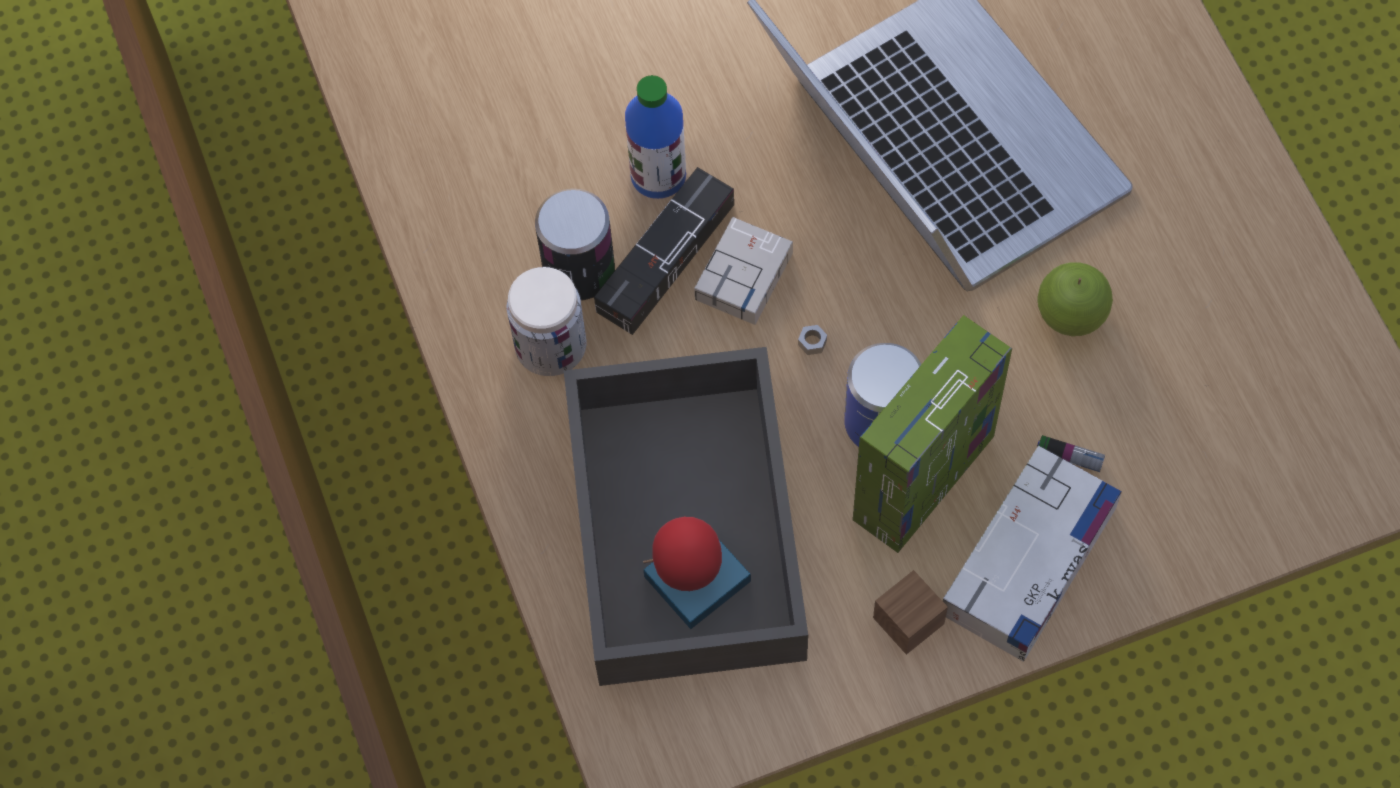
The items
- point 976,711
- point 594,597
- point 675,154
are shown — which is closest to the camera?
point 594,597

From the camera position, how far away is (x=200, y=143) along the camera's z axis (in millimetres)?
3444

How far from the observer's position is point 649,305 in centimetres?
252.8

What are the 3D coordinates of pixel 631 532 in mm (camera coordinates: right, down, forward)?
(-67, 136, 2441)

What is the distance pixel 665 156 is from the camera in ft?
8.28

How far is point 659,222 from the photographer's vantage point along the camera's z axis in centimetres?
254.6

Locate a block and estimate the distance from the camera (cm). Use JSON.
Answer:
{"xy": [910, 612], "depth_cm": 235.1}

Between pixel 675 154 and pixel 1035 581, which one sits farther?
pixel 675 154

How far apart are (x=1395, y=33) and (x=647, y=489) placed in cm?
155.7

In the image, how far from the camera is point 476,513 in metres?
3.20

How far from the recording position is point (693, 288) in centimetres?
255.5

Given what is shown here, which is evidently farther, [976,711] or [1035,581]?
[976,711]

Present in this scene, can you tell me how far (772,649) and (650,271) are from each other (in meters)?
0.42

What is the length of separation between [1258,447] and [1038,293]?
0.27 metres

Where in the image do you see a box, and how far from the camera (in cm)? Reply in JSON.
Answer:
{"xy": [743, 270], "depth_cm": 253.1}

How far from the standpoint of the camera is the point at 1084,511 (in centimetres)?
239.3

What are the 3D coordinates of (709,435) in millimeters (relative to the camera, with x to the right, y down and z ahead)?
(9, 41, 2482)

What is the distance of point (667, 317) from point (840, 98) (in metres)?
0.31

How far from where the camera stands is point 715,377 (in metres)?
2.46
